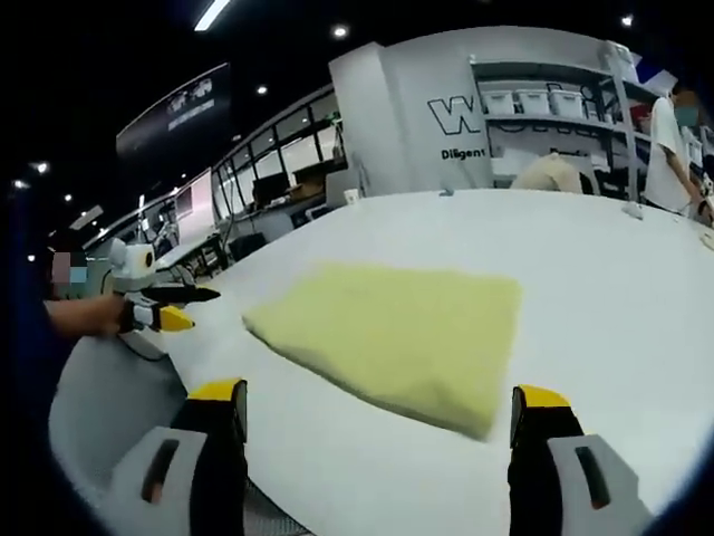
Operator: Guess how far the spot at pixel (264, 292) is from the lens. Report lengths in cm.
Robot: About 45 cm.
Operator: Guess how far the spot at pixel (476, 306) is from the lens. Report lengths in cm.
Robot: About 27 cm.
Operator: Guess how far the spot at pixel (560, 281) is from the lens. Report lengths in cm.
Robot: About 26 cm.
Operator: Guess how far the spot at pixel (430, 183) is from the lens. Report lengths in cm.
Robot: About 270 cm.
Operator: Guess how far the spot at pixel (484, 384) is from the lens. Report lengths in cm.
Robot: About 17 cm.
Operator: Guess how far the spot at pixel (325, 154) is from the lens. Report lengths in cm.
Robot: About 368 cm.
